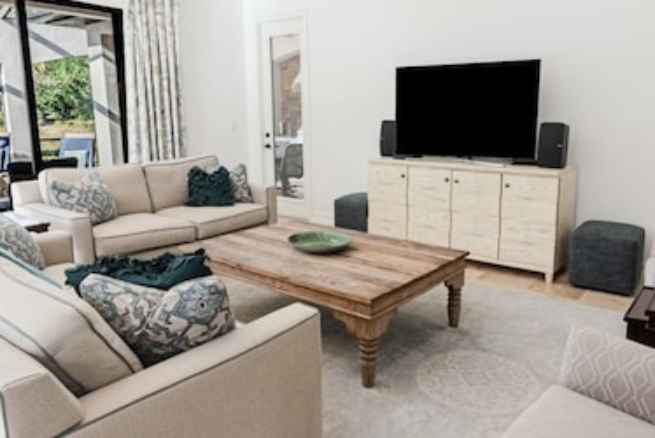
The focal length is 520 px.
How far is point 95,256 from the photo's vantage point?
12.0 ft

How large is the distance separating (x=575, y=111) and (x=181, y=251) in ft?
10.1

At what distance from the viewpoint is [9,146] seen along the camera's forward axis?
4891mm

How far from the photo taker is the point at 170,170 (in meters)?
4.55

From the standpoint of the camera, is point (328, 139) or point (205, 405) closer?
point (205, 405)

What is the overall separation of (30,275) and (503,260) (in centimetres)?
327

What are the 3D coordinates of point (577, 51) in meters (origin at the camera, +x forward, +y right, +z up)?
(3.77, 1.95, 1.30)

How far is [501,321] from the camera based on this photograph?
3105 mm

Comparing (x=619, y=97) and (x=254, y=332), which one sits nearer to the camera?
(x=254, y=332)

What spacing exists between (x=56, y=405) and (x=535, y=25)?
4.06m

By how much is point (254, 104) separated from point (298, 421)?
200 inches

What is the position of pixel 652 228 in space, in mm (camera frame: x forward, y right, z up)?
(3633, 2448, -74)

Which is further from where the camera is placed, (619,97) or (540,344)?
(619,97)

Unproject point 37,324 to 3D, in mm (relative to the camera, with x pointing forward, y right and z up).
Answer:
(1288, -655, -240)

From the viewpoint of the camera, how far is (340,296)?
7.92ft

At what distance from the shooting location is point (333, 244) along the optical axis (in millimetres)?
3044

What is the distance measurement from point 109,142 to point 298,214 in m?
2.10

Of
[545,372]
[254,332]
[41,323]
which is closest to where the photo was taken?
[41,323]

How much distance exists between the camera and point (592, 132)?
379 cm

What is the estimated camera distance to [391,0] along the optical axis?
4777mm

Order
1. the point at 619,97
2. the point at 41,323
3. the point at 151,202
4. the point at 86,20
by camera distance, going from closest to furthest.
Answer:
1. the point at 41,323
2. the point at 619,97
3. the point at 151,202
4. the point at 86,20

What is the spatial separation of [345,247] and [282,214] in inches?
129

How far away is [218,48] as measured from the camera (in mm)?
6059
